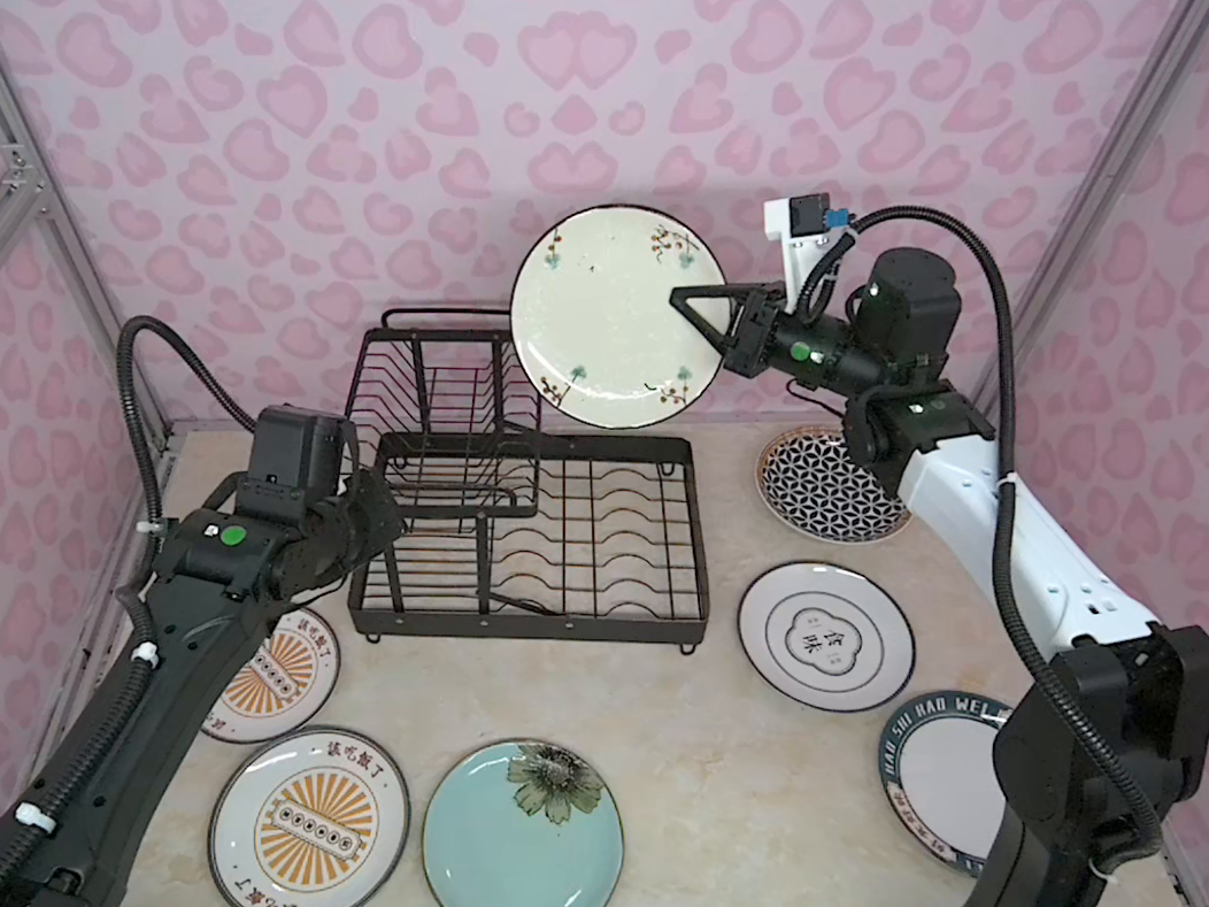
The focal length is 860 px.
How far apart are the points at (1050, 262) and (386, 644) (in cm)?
93.0
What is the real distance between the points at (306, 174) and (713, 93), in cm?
45.8
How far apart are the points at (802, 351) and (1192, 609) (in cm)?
56.1
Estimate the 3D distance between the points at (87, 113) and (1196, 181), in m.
1.152
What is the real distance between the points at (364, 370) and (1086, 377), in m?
0.863
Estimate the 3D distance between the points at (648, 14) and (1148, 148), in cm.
56.2
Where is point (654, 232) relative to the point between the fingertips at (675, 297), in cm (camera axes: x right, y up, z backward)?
-2.2, 5.0, 2.3
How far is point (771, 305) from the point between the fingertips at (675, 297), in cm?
9.4
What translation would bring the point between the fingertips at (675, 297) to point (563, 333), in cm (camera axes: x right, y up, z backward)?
-9.8, -2.9, -2.2
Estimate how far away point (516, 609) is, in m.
0.951
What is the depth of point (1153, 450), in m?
0.943
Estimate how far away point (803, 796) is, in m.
0.889
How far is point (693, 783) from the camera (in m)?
0.901
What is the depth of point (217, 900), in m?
0.813
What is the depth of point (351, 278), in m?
1.091
